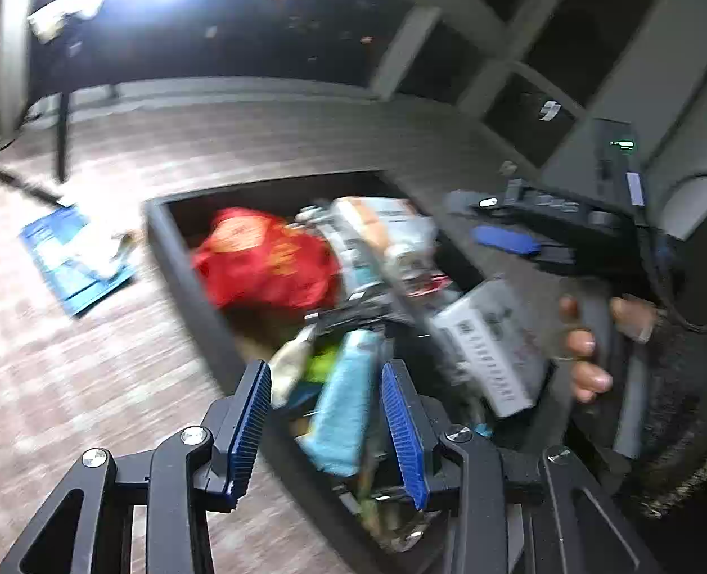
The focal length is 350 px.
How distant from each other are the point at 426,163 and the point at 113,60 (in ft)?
2.114

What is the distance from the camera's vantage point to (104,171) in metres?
0.304

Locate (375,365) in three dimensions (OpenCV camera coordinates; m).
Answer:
(0.016, 0.057, 0.249)

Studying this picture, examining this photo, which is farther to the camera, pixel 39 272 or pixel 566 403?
pixel 566 403

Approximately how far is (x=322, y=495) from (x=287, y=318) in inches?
5.11

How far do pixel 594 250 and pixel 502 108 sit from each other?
5.104 ft

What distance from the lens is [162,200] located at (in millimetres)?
259

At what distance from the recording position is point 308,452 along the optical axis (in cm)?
20.8

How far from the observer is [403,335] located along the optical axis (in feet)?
0.931

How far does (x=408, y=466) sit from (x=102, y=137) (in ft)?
1.591

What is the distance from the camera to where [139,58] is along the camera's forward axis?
1.242 ft

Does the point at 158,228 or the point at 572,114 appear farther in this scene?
the point at 572,114

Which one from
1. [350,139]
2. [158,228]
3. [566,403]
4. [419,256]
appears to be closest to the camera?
[158,228]

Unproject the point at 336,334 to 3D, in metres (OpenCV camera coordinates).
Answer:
(-0.012, 0.036, 0.258)

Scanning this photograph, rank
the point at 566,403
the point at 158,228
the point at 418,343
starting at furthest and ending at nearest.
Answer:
the point at 566,403 → the point at 418,343 → the point at 158,228

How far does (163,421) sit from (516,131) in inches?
66.28

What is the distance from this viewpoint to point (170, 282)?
0.835 ft

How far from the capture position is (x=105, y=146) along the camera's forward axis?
12.86 inches

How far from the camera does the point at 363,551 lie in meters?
0.167

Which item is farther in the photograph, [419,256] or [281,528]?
[419,256]

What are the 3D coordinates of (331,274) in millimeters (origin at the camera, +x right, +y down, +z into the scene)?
(-18, -10, 282)

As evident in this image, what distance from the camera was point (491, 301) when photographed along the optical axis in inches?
13.01

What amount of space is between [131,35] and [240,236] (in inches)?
16.43
